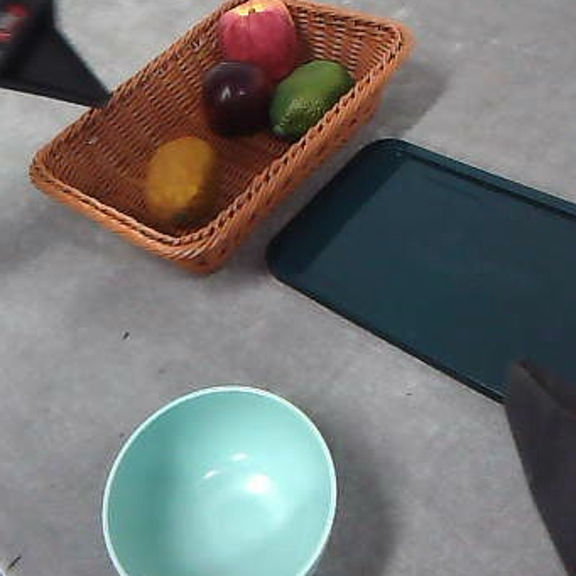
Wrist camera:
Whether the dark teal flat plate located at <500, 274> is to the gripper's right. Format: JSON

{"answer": true}

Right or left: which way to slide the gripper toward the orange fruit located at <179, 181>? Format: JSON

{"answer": "left"}

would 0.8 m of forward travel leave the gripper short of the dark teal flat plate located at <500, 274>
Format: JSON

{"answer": false}

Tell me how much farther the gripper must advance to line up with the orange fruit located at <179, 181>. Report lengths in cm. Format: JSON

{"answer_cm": 41.7}

